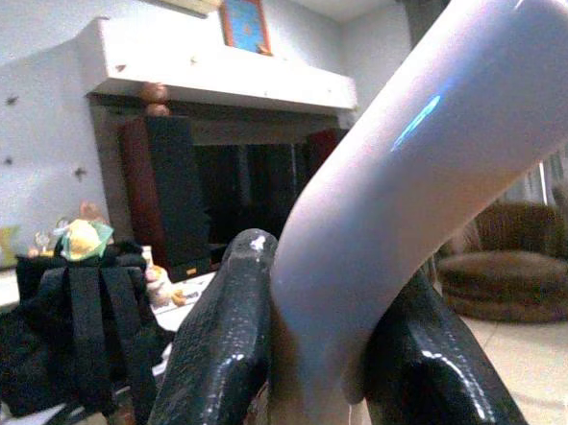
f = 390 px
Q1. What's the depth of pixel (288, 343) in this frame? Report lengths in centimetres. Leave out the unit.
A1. 6.7

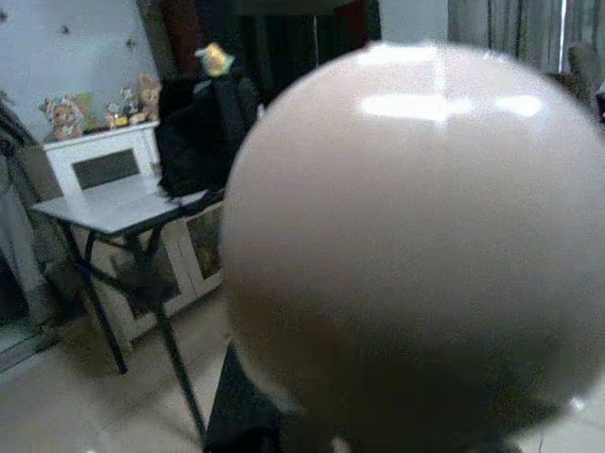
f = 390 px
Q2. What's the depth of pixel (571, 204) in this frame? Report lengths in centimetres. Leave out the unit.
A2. 6.3

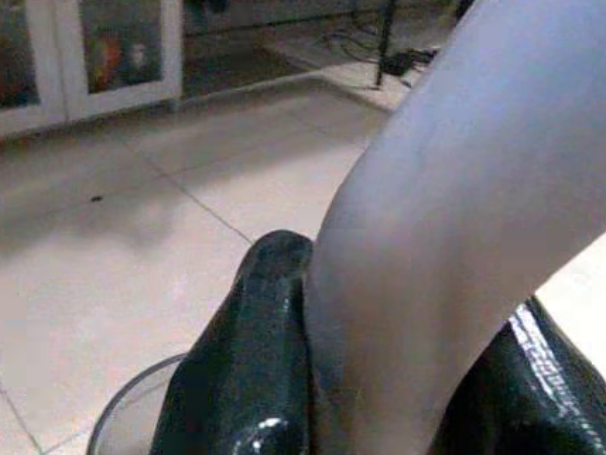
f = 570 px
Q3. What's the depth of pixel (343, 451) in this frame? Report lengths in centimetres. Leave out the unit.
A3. 6.9

